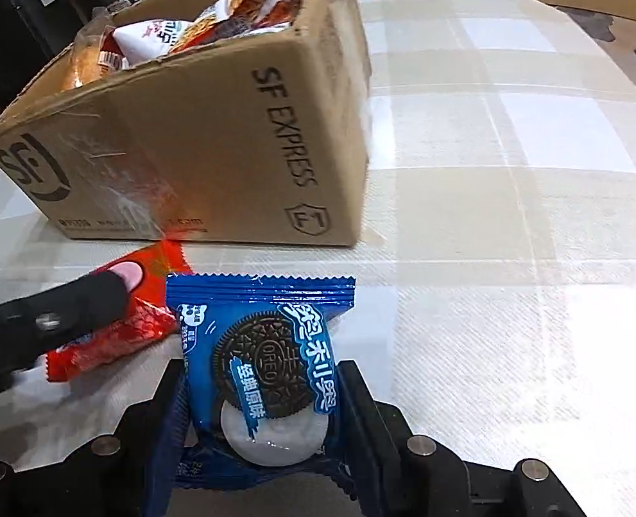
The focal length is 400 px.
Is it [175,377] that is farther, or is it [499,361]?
[499,361]

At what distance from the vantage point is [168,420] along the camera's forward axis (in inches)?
3.19

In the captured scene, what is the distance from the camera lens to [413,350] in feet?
0.516

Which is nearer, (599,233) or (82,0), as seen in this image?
(599,233)

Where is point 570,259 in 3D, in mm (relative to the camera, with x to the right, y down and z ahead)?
(125, -1, 165)

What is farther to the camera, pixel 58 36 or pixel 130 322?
pixel 58 36

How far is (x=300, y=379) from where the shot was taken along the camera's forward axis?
0.105m

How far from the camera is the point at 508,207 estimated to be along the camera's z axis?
190 millimetres

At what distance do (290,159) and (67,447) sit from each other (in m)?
0.177

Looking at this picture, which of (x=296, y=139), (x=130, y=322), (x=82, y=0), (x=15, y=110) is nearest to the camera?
(x=296, y=139)

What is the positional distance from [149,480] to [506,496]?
2.94 inches

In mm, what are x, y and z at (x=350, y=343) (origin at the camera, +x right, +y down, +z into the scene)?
(14, 36, 165)

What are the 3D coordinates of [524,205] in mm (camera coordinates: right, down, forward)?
(111, -29, 189)

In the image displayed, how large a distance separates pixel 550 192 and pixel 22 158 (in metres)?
0.297

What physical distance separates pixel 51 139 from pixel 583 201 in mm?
282

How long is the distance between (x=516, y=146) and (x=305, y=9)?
15.8 cm

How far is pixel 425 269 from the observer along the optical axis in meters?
0.179

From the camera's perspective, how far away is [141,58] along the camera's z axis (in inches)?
7.91

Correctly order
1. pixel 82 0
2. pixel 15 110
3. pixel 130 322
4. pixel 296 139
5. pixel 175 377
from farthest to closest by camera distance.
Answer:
1. pixel 82 0
2. pixel 15 110
3. pixel 130 322
4. pixel 296 139
5. pixel 175 377

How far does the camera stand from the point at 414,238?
0.191 m

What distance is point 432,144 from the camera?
0.750 ft

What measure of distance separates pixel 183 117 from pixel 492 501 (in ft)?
0.511

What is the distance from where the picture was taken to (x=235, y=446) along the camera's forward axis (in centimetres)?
9.5
